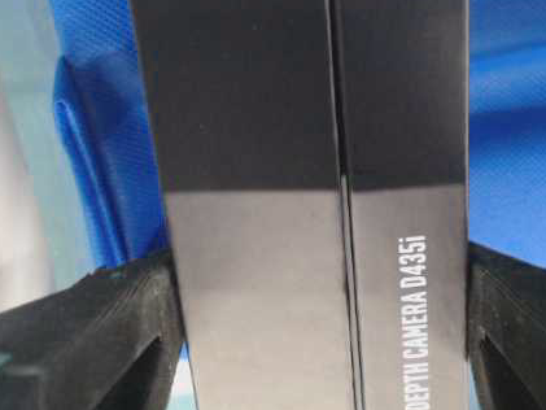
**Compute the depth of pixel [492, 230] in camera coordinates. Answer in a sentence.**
From where the picture was taken, pixel [492, 230] is about 0.234 m away.

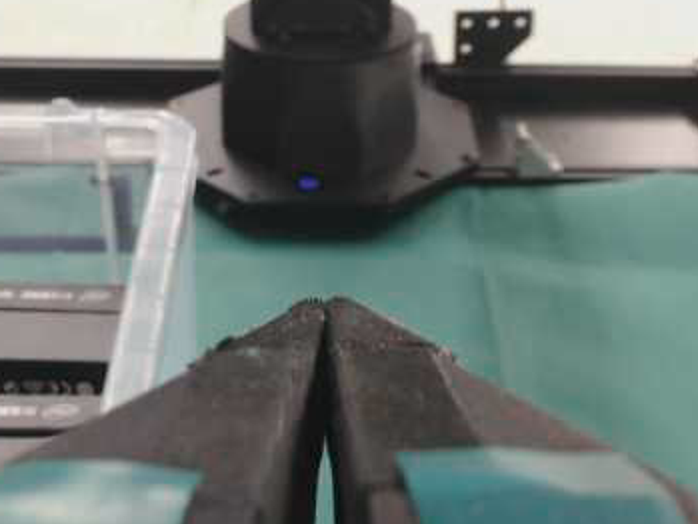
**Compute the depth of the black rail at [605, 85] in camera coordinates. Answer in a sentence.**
From where the picture was taken, the black rail at [605, 85] is about 1.007 m away.

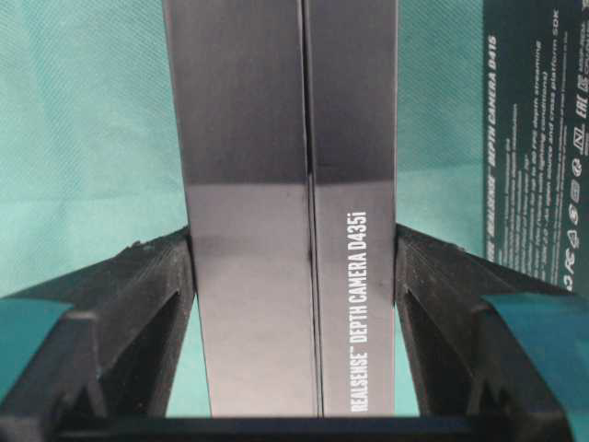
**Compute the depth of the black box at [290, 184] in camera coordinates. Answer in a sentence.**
From where the picture was taken, the black box at [290, 184] is about 0.141 m away.

